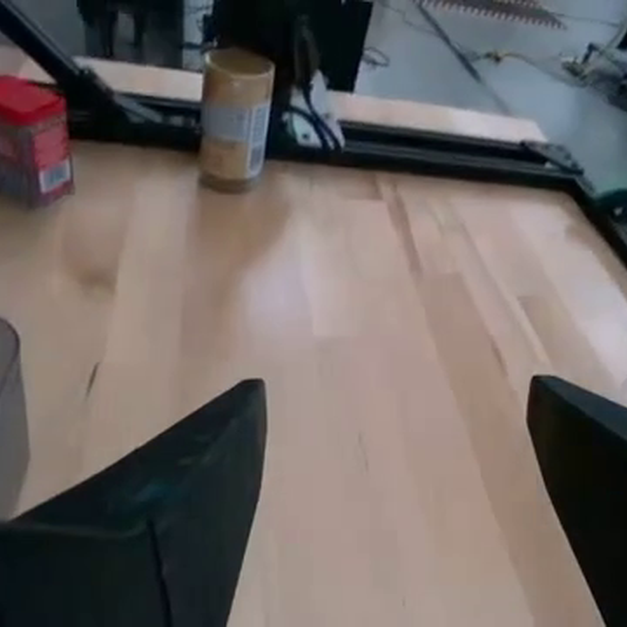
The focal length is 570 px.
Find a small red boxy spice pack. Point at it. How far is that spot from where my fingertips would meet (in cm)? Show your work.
Where the fingertips would meet: at (394, 406), depth: about 10.9 cm
Small red boxy spice pack: at (18, 112), depth: about 40.4 cm
Ahead = object depth - fingertip depth = 40.4 - 10.9 = 29.5 cm
Right of the fingertips: about -24.1 cm
Down from the fingertips: about -16.1 cm
Distance = sqrt(ahead^2 + right^2 + down^2) = sqrt(29.5^2 + (-24.1)^2 + (-16.1)^2) = 41.4 cm
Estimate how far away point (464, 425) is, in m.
0.383
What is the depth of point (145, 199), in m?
0.492
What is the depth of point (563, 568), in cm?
32.2
